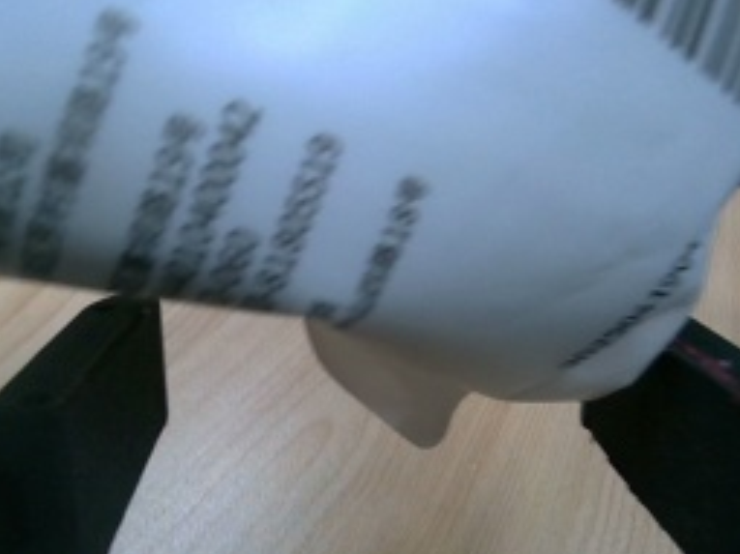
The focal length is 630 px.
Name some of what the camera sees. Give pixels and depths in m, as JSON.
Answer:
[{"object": "pouch", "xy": [280, 137], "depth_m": 0.035}]

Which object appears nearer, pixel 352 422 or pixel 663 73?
pixel 663 73

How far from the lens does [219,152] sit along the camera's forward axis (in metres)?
0.034

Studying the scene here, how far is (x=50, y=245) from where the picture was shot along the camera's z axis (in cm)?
3.4

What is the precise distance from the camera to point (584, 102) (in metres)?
0.048

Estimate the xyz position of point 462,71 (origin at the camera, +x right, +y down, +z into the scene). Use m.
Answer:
(0.006, -0.013, 0.039)

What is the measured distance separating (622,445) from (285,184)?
0.090m

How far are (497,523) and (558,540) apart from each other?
1.5 cm

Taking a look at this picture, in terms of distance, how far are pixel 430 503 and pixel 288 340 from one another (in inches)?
2.68

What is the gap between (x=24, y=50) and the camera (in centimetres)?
3.0

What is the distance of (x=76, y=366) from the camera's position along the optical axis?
82mm

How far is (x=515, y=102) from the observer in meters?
0.042

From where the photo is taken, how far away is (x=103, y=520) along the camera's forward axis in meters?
0.084

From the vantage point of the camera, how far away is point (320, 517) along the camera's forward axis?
149mm

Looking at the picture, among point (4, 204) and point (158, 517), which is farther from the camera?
point (158, 517)

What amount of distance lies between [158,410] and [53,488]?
0.113 ft

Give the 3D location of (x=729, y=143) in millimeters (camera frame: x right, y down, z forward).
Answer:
(34, -13, 64)

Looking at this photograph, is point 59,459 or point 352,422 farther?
point 352,422
